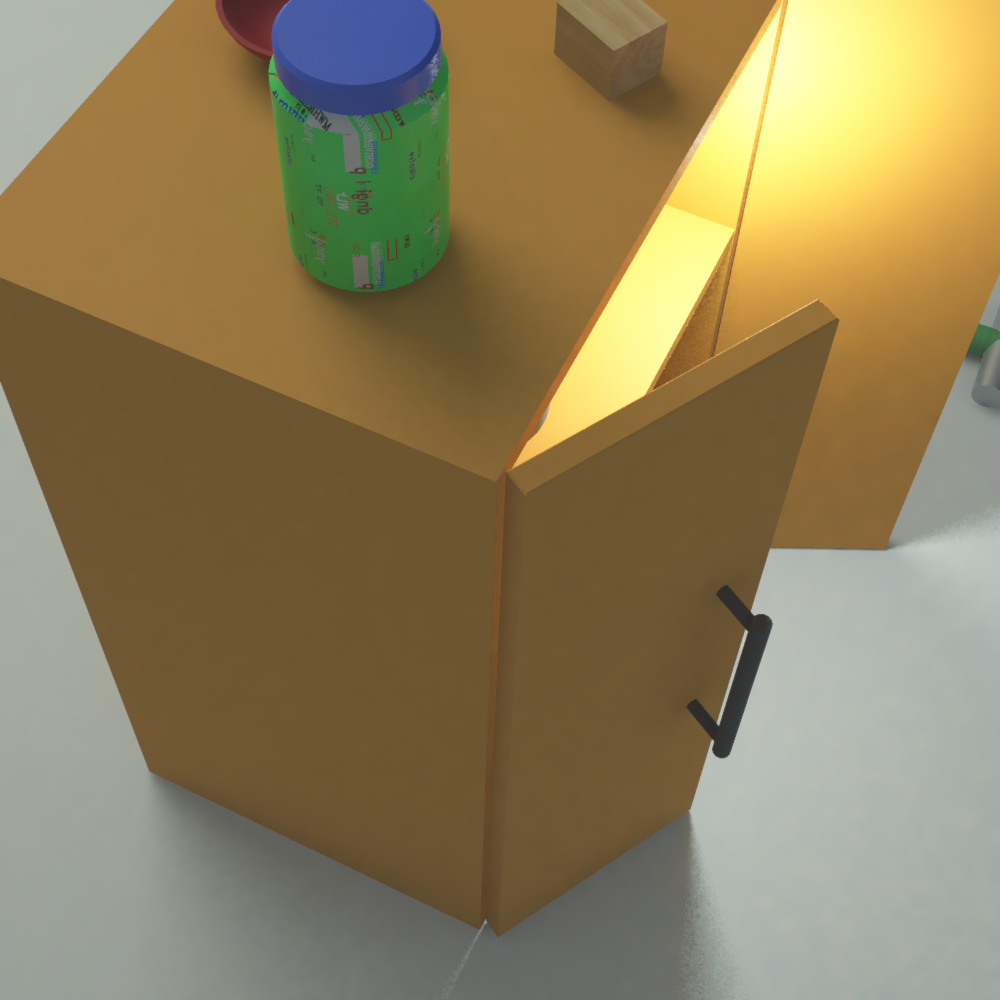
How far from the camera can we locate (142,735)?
109.3 cm

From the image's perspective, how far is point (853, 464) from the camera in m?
1.163

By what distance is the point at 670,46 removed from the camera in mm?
784

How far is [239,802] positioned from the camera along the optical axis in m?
1.111

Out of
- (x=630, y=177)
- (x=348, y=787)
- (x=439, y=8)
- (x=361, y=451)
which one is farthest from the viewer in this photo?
(x=348, y=787)

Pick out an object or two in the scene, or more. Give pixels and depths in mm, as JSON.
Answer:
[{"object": "jar", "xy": [362, 138], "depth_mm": 615}]

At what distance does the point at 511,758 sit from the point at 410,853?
21.3cm

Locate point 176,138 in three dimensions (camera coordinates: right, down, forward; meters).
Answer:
(-0.146, -0.163, 0.743)

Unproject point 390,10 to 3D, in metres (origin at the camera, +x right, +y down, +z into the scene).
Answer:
(-0.041, -0.185, 0.622)

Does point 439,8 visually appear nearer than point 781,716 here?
Yes

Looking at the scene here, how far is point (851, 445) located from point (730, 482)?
1.359ft

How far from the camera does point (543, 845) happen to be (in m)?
0.995

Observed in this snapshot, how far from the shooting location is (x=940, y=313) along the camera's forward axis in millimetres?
1024

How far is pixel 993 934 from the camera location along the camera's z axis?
1.098 m

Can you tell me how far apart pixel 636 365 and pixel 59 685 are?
1.724 feet

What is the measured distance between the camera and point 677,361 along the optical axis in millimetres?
1071

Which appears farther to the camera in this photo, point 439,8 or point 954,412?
point 954,412

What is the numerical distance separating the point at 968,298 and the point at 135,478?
0.525 metres
